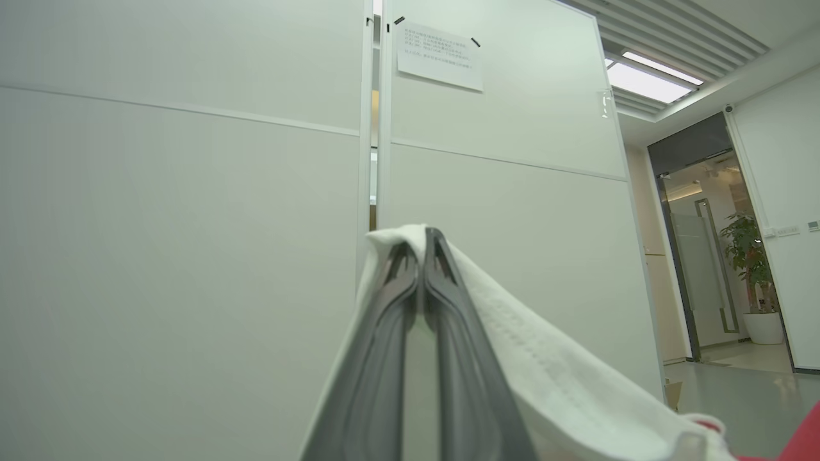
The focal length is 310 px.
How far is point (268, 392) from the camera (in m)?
0.64
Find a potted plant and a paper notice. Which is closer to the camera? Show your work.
Potted plant: at (747, 256), depth ≈ 340.4 cm
Paper notice: at (439, 57), depth ≈ 102.0 cm
Comparison: 102.0 < 340.4
Closer: paper notice
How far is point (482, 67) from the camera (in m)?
1.08
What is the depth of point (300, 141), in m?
0.79
